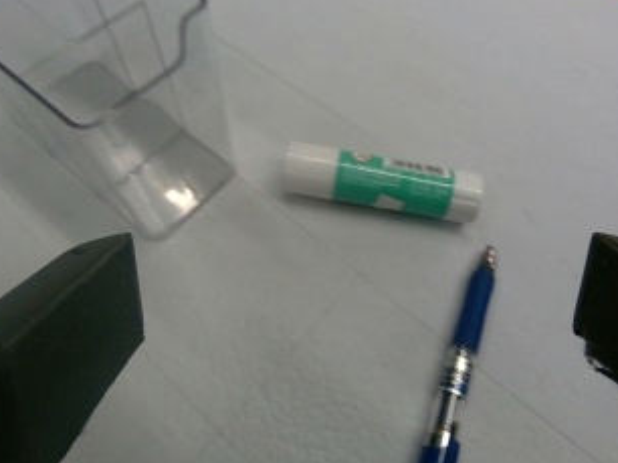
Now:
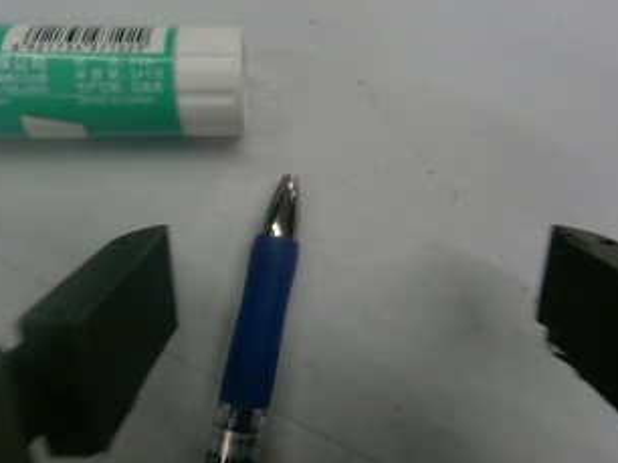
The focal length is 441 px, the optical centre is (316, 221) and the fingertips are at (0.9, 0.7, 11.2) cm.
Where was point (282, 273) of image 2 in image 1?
[486, 289]
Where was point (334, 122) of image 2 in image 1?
[510, 226]
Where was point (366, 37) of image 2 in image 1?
[528, 189]
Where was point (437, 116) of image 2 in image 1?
[565, 233]
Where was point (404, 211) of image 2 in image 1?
[548, 278]
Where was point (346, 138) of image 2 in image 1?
[517, 235]
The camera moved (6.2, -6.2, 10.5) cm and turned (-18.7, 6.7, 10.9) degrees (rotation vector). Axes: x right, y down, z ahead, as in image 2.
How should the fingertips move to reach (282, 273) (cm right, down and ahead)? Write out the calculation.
Same point in image 1: (486, 289)
Lens distortion: small
Without the rotation = (486, 289) rotated by (18.7, -6.7, -10.9) degrees = (427, 117)
Disparity in y = 117 - 273 = -156 px
Pixels from centre = 117 - 221 = -104 px
Depth = (focal length * move down - pixels from centre * move ahead) / disparity = (441 * (-6.2) - (-104) * 10.5) / (-156) = (-2734.2 - (-1092)) / (-156) = -1642.2 / (-156) = 10.5 cm
Right of the camera = (x - centre x) * depth / focal length = (282 - 316) * 10.5 / 441 = -0.8 cm
Down from the camera = (y - centre y) * depth / focal length = (273 - 221) * 10.5 / 441 = 1.2 cm
From the fingertips = (right, down, depth) - fingertips = (-0.8, 1.2, 10.5) - (0.9, 0.7, 11.2) = (-1.7, 0.5, -0.7) cm
Between the fingers? yes
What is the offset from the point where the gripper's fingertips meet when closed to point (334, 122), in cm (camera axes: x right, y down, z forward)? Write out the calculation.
Same point in image 1: (510, 226)
Lens distortion: small
Without the rotation = (510, 226) rotated by (18.7, -6.7, -10.9) degrees = (445, 47)
Disparity in x = 445 - 334 = 111 px
Pixels from centre = 445 - 316 = 129 px
Depth = (focal length * move right - pixels from centre * move ahead) / disparity = (441 * 6.2 - 129 * 10.5) / 111 = (2734.2 - 1354.5) / 111 = 1379.7 / 111 = 12.4 cm
Right of the camera = (x - centre x) * depth / focal length = (334 - 316) * 12.4 / 441 = 0.5 cm
Down from the camera = (y - centre y) * depth / focal length = (122 - 221) * 12.4 / 441 = -2.8 cm
From the fingertips = (right, down, depth) - fingertips = (0.5, -2.8, 12.4) - (0.9, 0.7, 11.2) = (-0.4, -3.5, 1.2) cm
Between the fingers? no
